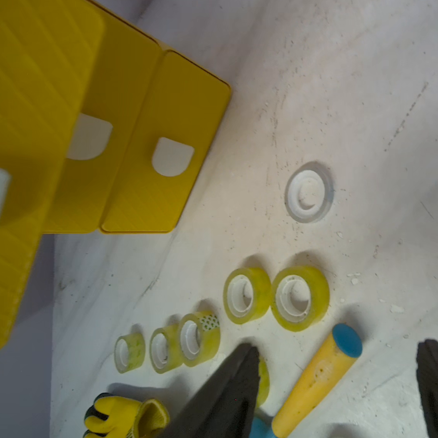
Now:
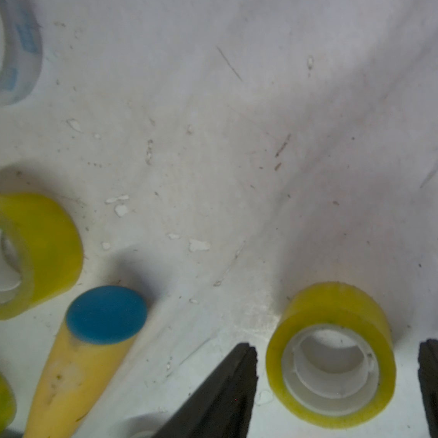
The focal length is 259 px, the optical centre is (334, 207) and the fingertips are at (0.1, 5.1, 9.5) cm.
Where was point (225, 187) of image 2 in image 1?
[417, 275]
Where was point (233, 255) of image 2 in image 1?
[418, 319]
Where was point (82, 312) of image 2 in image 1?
[339, 333]
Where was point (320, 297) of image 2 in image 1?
out of view
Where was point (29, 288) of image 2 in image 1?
[311, 316]
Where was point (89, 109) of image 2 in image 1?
[348, 227]
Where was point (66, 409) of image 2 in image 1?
[314, 395]
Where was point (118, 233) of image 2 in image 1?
[350, 294]
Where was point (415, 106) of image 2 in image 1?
out of view
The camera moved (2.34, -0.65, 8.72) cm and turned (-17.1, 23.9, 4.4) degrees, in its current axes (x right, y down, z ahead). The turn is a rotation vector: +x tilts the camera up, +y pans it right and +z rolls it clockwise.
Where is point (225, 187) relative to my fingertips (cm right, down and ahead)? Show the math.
Match in image 1: (417, 275)
Lens distortion: small
With the camera's turn undone = (417, 275) rotated by (17.1, -23.9, -4.4) degrees = (306, 192)
Disparity in x = 306 − 225 = 81 px
Pixels from centre = 306 − 334 = -28 px
Depth = (focal length × move right − pixels from centre × move ahead) / disparity = (259 × 2.34 − (-28) × 8.72) / 81 = (606.06 − (-244.16)) / 81 = 850.22 / 81 = 10.5 cm
Right of the camera = (x − centre x) × depth / focal length = (225 − 334) × 10.5 / 259 = -4.4 cm
Down from the camera = (y − centre y) × depth / focal length = (187 − 207) × 10.5 / 259 = -0.8 cm
From the fingertips = (right, down, depth) − fingertips = (-4.4, -0.8, 10.5) − (0.1, 5.1, 9.5) = (-4.5, -5.9, 1.0) cm
Would closing now pinch that exact spot? no
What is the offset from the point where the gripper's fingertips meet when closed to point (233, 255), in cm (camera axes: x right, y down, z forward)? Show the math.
Match in image 1: (418, 319)
Lens distortion: small
With the camera's turn undone = (418, 319) rotated by (17.1, -23.9, -4.4) degrees = (309, 230)
Disparity in x = 309 − 233 = 76 px
Pixels from centre = 309 − 334 = -25 px
Depth = (focal length × move right − pixels from centre × move ahead) / disparity = (259 × 2.34 − (-25) × 8.72) / 76 = (606.06 − (-218)) / 76 = 824.06 / 76 = 10.8 cm
Right of the camera = (x − centre x) × depth / focal length = (233 − 334) × 10.8 / 259 = -4.2 cm
Down from the camera = (y − centre y) × depth / focal length = (255 − 207) × 10.8 / 259 = 2.0 cm
From the fingertips = (right, down, depth) − fingertips = (-4.2, 2.0, 10.8) − (0.1, 5.1, 9.5) = (-4.3, -3.1, 1.3) cm
Would closing now pinch that exact spot? no
